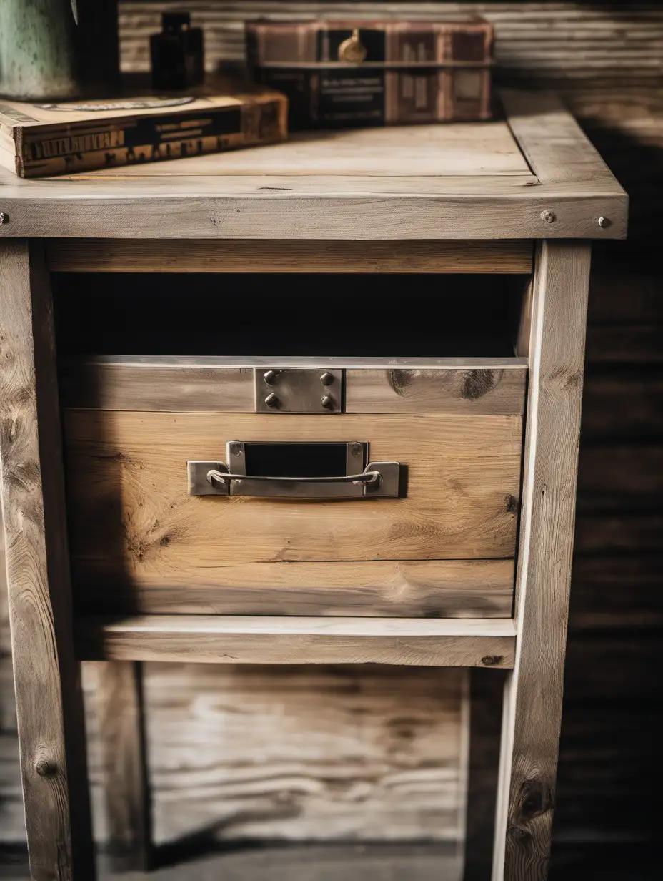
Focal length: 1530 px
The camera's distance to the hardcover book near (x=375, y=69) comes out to 4.5ft.
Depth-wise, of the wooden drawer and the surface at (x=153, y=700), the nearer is the wooden drawer.
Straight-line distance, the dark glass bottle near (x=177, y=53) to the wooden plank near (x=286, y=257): 0.9ft.
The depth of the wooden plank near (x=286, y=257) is 3.9ft.
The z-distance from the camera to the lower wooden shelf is 4.1ft.
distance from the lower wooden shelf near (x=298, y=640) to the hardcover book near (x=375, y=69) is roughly 1.7ft
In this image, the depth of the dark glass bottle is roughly 4.5ft.
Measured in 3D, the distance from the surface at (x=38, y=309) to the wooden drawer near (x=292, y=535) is 0.9ft.
